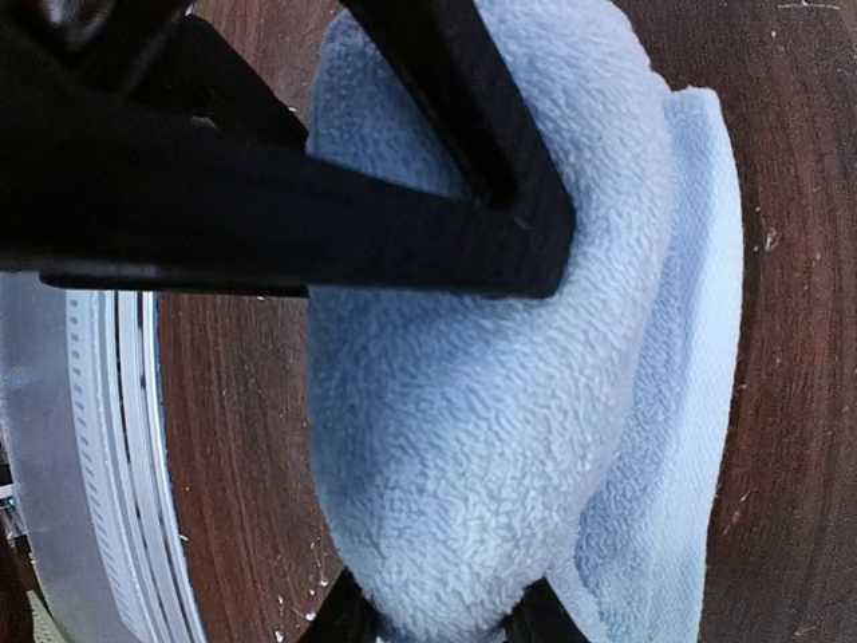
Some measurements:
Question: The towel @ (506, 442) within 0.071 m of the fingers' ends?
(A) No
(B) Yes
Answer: (B) Yes

